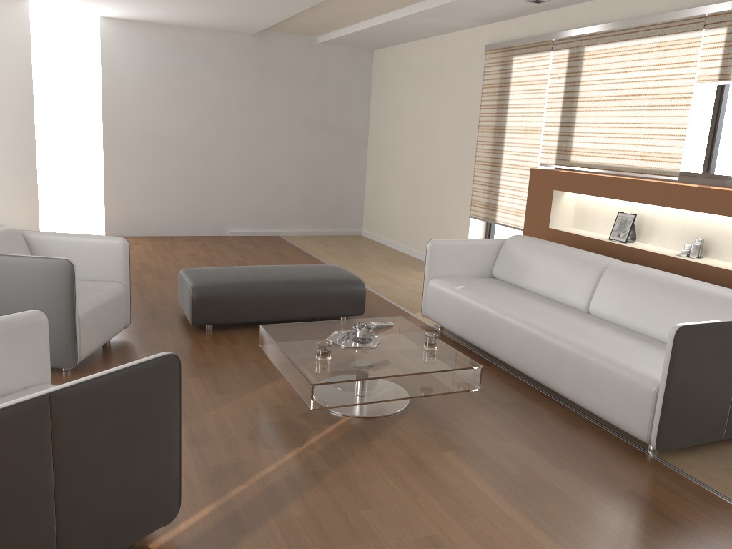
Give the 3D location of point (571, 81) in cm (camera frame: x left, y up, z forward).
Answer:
(-165, 156, 510)

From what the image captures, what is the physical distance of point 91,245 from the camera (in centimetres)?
400

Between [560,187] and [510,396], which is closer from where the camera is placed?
[510,396]

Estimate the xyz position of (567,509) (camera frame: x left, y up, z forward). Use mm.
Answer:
(-791, -923, 2490)

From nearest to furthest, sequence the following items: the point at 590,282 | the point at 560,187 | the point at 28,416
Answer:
1. the point at 28,416
2. the point at 590,282
3. the point at 560,187

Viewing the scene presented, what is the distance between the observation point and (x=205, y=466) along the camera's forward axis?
2.64 metres

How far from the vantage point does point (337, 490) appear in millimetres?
2517

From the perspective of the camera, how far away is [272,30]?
7.89 m

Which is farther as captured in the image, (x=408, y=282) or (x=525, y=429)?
(x=408, y=282)

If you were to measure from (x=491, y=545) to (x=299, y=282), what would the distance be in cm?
264

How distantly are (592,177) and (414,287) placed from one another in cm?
197

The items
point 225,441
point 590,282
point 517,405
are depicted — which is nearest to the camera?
point 225,441

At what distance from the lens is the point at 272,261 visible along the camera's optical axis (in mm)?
6847

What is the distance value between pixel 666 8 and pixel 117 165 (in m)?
5.99

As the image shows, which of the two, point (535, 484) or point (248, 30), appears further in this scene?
point (248, 30)

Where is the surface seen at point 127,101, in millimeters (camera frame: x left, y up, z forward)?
(2801, 2028, 7447)

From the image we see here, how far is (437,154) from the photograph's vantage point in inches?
279

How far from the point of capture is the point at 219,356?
391 cm

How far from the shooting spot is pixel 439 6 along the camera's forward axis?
18.0ft

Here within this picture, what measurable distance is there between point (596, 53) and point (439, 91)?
2.39m

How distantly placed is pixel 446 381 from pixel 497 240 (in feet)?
6.49

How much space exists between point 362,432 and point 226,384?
89 cm

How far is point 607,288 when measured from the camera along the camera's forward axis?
154 inches
